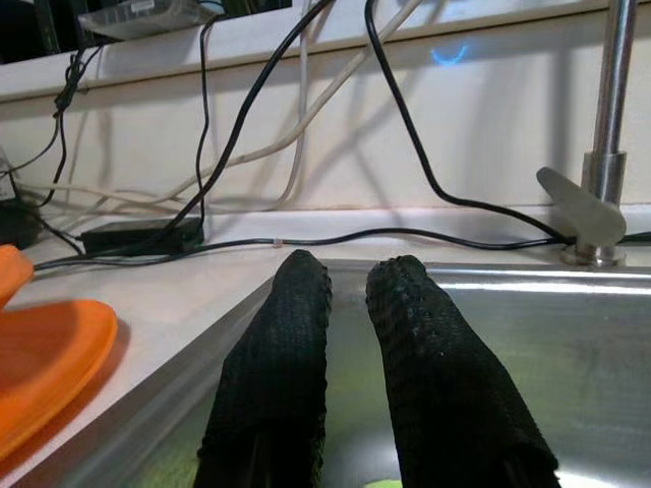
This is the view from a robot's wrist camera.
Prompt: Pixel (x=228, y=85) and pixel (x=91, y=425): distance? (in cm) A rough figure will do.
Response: about 37 cm

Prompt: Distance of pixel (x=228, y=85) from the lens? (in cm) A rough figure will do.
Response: about 45 cm

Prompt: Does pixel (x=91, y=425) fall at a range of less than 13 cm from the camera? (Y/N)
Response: N

